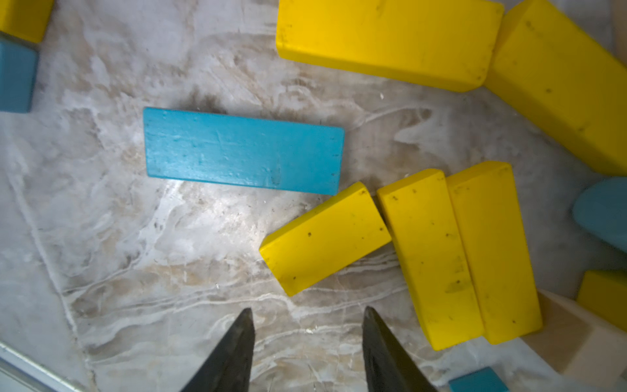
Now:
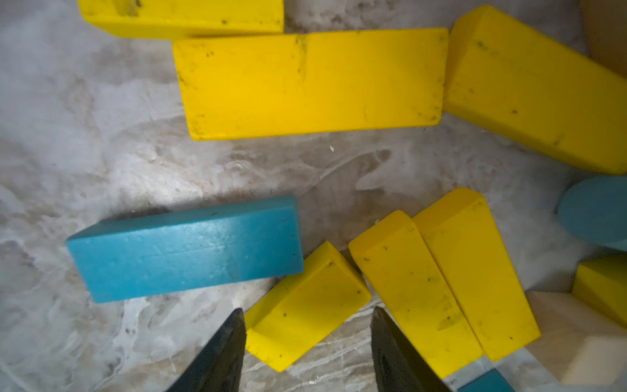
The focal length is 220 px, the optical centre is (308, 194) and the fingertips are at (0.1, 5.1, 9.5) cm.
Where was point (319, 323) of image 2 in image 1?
[339, 251]
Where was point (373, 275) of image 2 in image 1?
[396, 218]
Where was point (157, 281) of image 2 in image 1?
[209, 165]
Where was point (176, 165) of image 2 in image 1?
[246, 77]
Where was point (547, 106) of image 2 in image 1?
[577, 93]
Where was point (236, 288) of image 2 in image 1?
[265, 208]
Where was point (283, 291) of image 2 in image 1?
[311, 214]
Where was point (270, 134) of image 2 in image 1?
[340, 57]
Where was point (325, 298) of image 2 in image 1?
[349, 227]
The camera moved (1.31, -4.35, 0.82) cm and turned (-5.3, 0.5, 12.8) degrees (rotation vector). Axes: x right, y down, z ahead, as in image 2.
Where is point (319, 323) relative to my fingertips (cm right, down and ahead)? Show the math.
Same point in image 1: (339, 251)
Lens distortion: small
With the camera's turn undone = (339, 251) rotated by (5.3, -0.5, -12.8) degrees = (346, 222)
Parallax in y = 222 - 323 = -101 px
Pixels from centre = 222 - 194 = 28 px
Depth = (focal length * move down - pixels from centre * move ahead) / parallax = (220 * (-4.35) - 28 * 0.82) / (-101) = (-957 - 22.96) / (-101) = -979.96 / (-101) = 9.7 cm
Right of the camera ~ 0.5 cm
Down from the camera ~ 5.3 cm
Offset = (right, down, depth) - fingertips = (0.5, 5.3, 9.7) - (0.1, 5.1, 9.5) = (0.4, 0.2, 0.2) cm
If I closed now, would that point be between the fingertips? yes
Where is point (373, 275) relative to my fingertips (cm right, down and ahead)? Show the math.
Same point in image 1: (396, 218)
Lens distortion: small
With the camera's turn undone = (396, 218) rotated by (5.3, -0.5, -12.8) degrees = (395, 178)
Parallax in y = 178 - 275 = -97 px
Pixels from centre = 178 - 194 = -16 px
Depth = (focal length * move down - pixels from centre * move ahead) / parallax = (220 * (-4.35) - (-16) * 0.82) / (-97) = (-957 - (-13.12)) / (-97) = -943.88 / (-97) = 9.7 cm
Right of the camera ~ 2.9 cm
Down from the camera ~ 3.3 cm
Offset = (right, down, depth) - fingertips = (2.9, 3.3, 9.7) - (0.1, 5.1, 9.5) = (2.8, -1.8, 0.2) cm
If I closed now, would that point be between the fingertips? maybe
